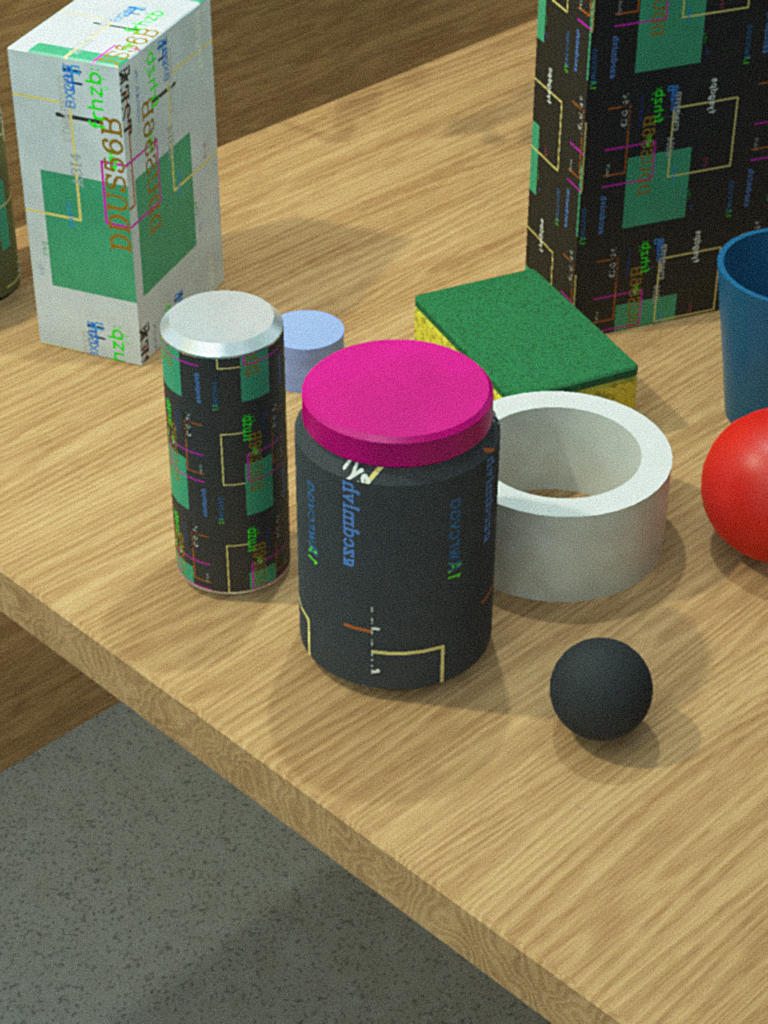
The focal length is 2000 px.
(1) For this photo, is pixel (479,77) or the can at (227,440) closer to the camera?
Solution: The can at (227,440).
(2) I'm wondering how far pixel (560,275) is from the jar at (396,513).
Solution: 33.4 centimetres.
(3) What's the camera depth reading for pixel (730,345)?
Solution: 100.1 centimetres.
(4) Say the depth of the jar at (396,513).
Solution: 79.9 centimetres.
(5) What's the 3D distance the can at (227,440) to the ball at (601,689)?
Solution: 19.3 centimetres.
